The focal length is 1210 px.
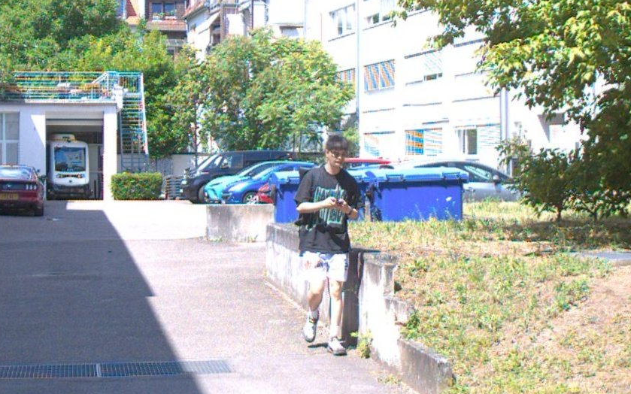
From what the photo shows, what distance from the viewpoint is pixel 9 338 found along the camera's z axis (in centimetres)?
1109

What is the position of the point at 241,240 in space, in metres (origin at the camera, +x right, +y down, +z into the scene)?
(-1.38, 0.78, 22.46)

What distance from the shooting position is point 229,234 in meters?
22.4

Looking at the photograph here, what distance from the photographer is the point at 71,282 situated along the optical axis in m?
15.9

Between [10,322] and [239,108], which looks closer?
[10,322]

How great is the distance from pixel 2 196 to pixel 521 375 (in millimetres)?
26914

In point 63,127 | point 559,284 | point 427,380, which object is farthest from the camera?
point 63,127

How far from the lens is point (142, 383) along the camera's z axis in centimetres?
910

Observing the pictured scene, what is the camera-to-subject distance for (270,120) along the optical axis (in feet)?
182

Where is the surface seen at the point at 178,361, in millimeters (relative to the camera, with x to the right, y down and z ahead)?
(-1119, 1280, 9917)

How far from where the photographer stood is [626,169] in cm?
1254

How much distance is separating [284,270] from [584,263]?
4911mm

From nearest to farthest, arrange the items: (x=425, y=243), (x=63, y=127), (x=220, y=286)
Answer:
1. (x=425, y=243)
2. (x=220, y=286)
3. (x=63, y=127)

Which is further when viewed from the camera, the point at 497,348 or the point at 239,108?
the point at 239,108

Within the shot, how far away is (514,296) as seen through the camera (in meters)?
9.22

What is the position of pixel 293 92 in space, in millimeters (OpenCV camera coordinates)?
(-1045, -4646, 56620)

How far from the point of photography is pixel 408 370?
354 inches

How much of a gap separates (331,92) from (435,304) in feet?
157

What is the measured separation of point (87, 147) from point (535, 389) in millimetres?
45985

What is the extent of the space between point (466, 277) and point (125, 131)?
158ft

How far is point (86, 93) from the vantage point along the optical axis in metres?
62.2

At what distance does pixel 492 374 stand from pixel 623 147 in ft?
16.5

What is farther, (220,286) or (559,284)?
(220,286)
